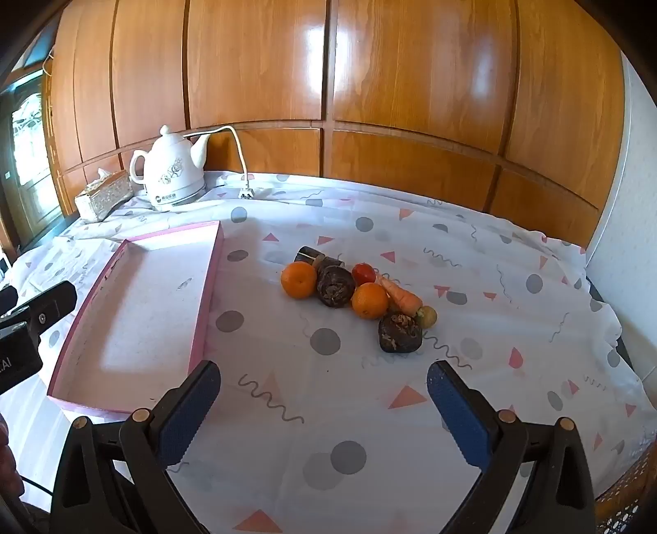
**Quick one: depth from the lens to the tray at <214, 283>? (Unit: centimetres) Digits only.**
29.4

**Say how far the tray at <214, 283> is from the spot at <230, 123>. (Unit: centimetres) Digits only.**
45.5

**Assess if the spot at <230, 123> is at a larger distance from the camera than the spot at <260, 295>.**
yes

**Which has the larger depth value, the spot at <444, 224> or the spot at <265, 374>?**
spot at <444, 224>

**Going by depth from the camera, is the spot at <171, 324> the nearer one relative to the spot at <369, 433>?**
no

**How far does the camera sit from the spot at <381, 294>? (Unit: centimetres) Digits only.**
25.7

